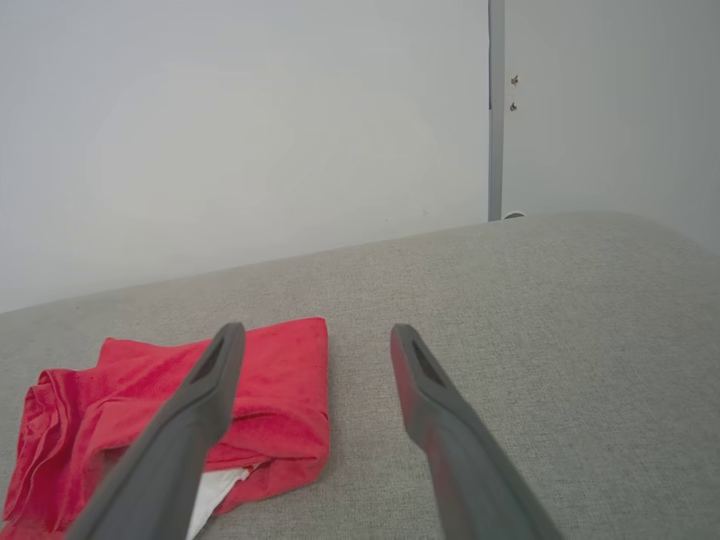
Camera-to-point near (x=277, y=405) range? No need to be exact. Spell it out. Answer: twenty centimetres
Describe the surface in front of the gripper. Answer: a grey, fabric-like surface
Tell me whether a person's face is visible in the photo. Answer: No, there isn't one.
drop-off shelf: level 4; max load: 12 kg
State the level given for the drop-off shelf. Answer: The drop-off shelf is at level 4.
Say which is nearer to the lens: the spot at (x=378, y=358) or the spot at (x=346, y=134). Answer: the spot at (x=378, y=358)
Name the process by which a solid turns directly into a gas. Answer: A solid turns directly into a gas by sublimation.
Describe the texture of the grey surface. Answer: finely speckled, like woven fabric
